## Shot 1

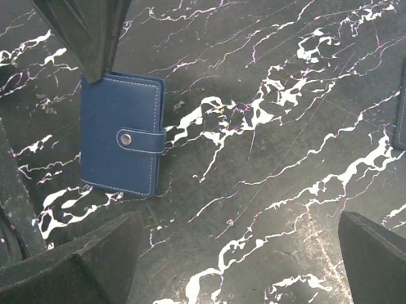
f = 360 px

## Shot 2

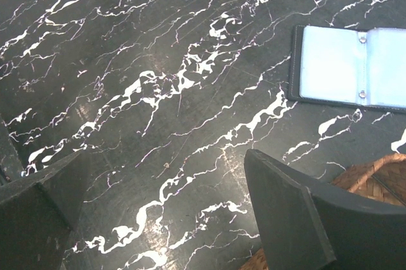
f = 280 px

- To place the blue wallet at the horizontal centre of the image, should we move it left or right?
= left
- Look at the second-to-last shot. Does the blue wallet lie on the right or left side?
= left
